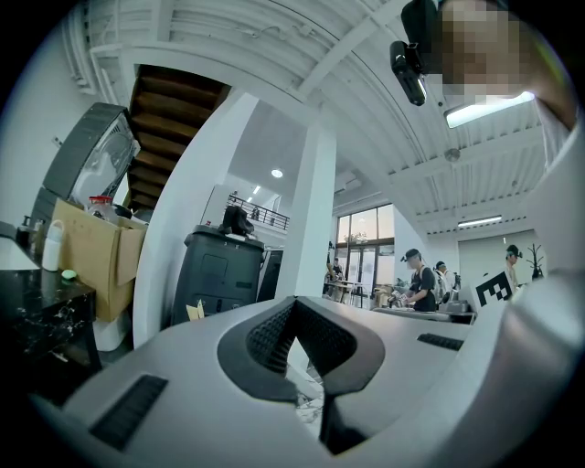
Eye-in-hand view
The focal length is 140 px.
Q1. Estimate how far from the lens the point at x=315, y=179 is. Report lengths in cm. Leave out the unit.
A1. 93.0

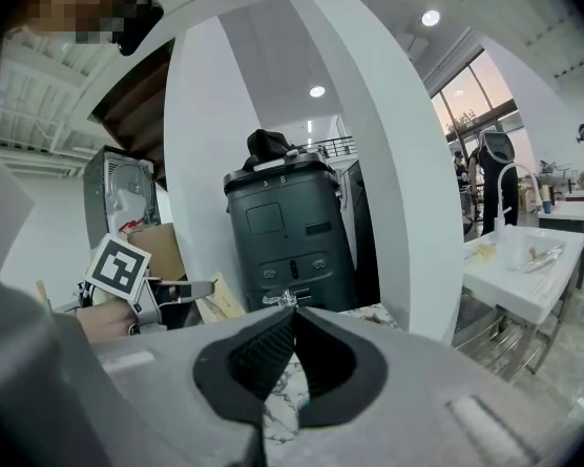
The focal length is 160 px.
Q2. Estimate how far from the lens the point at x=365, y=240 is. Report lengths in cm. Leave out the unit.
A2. 96.4

